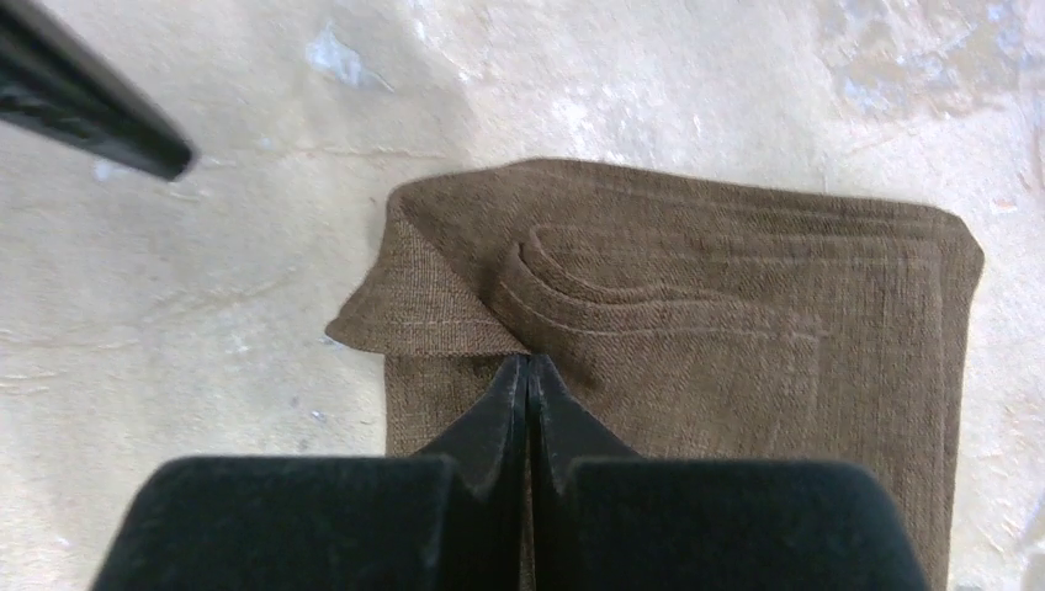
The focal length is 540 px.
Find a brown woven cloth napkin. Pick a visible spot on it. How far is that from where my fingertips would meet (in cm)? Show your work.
Where the fingertips would meet: pixel (526, 359), depth ≈ 15.0 cm
Brown woven cloth napkin: pixel (746, 314), depth ≈ 15.7 cm
Forward = object depth − fingertip depth = 15.7 − 15.0 = 0.7 cm
Right of the fingertips ≈ 6.4 cm
Down from the fingertips ≈ -1.2 cm
Straight-line distance = √(forward² + right² + down²) = √(0.7² + 6.4² + (-1.2)²) = 6.5 cm
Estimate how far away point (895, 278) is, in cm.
16.0
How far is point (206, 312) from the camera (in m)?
0.158
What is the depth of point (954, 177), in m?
0.179
